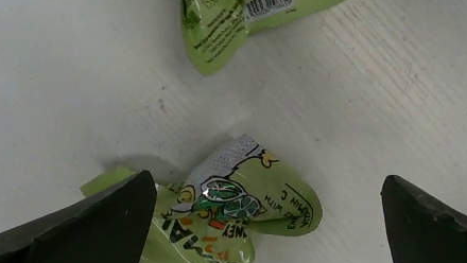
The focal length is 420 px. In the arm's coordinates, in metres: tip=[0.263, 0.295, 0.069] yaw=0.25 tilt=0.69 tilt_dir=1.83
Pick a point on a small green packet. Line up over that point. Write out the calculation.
Small green packet: pixel (243, 193)
Where the gripper would land: (270, 165)
Offset right in the picture ~ -0.011 m
Offset up in the picture ~ -0.010 m
Picture right, in the arm's axes = (cos(yaw), sin(yaw)) = (cos(0.25), sin(0.25)) = (0.969, 0.247)
Picture up, in the arm's axes = (-sin(yaw), cos(yaw)) = (-0.247, 0.969)
Move = offset right * picture right + offset up * picture up = -0.011 * (0.969, 0.247) + (-0.010) * (-0.247, 0.969) = (-0.008, -0.012) m
New position = tip + move = (0.263, 0.295) + (-0.008, -0.012) = (0.255, 0.283) m
Distance to move = sqrt((-0.008)**2 + (-0.012)**2) = 0.014 m
Already lined up (within 0.02 m)? 0.014 < 0.02, so yes
